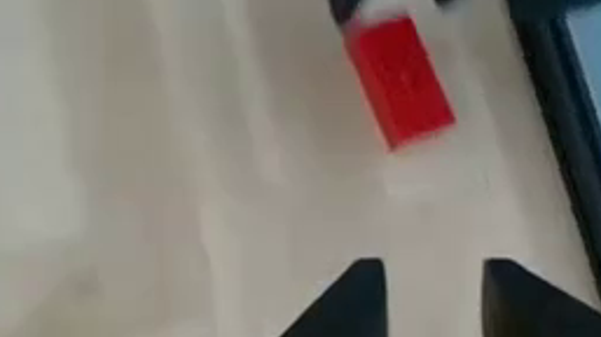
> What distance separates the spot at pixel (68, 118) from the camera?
0.351 metres
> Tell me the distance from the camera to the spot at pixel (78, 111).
0.353 metres
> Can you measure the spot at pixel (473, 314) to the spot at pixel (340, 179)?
0.095 metres
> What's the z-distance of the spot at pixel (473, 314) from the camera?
0.374 metres
